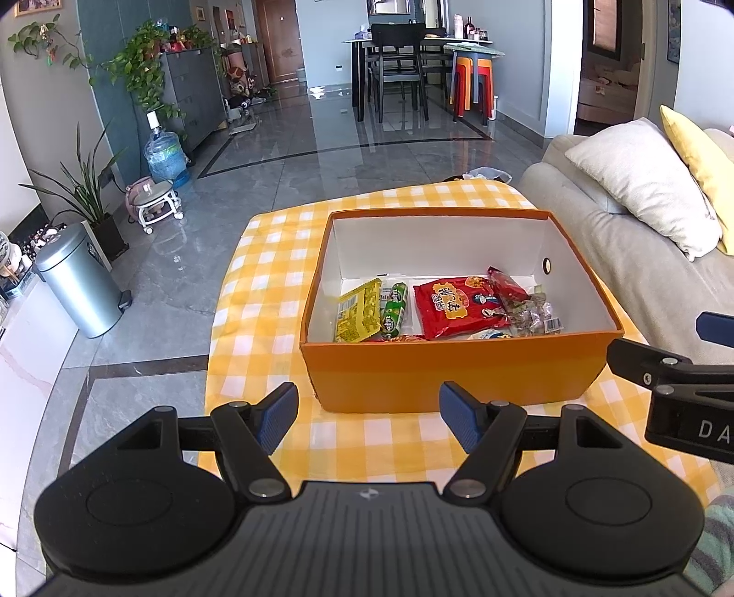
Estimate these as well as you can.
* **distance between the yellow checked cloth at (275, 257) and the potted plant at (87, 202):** 147 cm
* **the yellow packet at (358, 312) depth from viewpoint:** 40 cm
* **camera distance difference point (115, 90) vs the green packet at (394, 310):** 109 cm
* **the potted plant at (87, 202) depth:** 121 cm
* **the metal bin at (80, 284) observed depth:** 91 cm
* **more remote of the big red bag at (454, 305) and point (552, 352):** The big red bag at (454, 305)
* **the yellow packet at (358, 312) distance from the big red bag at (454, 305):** 12 cm
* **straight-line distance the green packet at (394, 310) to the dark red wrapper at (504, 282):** 14 cm
